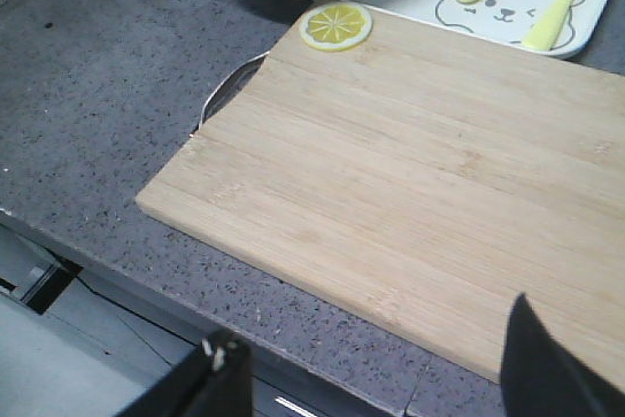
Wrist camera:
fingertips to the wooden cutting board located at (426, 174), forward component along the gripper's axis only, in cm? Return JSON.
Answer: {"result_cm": 25.4}
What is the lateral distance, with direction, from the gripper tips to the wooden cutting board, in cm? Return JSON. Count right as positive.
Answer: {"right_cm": 3.8}
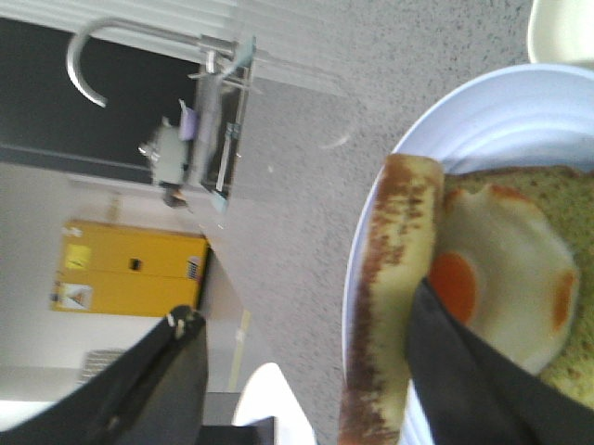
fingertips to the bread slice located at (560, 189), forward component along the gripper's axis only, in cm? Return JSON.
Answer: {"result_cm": 6.5}
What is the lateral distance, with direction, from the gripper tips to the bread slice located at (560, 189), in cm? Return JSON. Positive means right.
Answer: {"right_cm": 9.4}
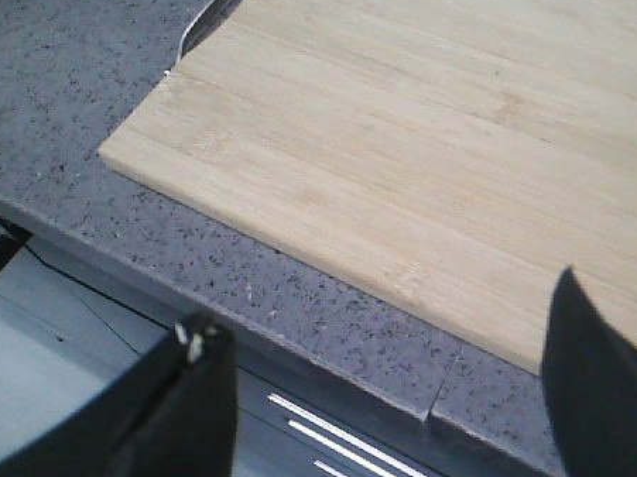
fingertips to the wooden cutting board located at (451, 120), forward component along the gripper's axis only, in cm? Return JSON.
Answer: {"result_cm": 25.5}
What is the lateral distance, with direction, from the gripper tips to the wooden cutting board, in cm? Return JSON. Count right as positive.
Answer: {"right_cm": 3.8}
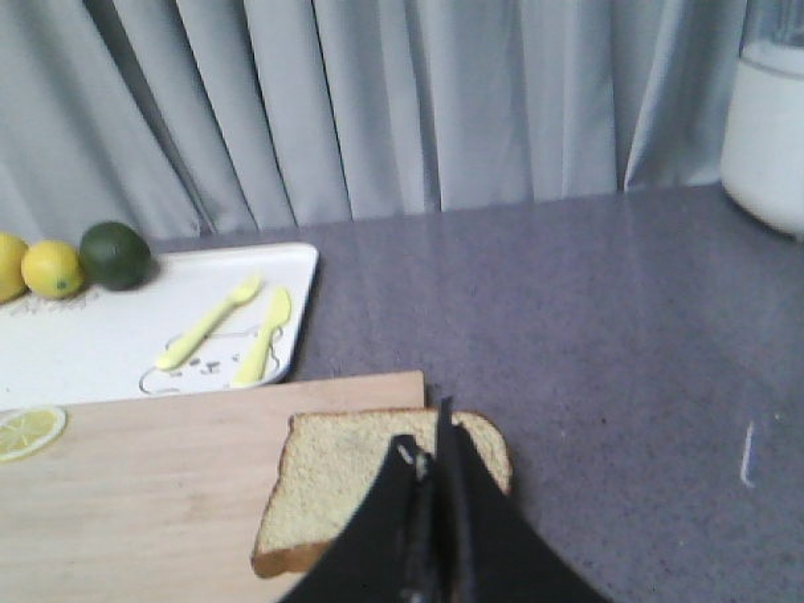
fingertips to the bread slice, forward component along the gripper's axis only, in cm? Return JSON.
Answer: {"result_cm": 25.3}
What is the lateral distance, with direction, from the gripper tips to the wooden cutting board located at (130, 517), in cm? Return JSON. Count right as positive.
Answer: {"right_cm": -18.2}
